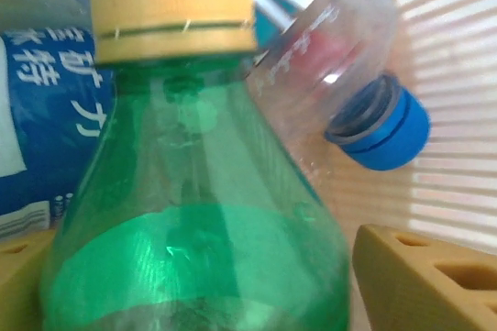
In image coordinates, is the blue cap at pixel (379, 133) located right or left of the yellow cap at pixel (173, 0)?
right
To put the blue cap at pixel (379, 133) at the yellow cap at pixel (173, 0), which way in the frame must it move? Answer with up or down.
up
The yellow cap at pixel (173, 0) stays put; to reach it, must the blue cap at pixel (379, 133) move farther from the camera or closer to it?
closer
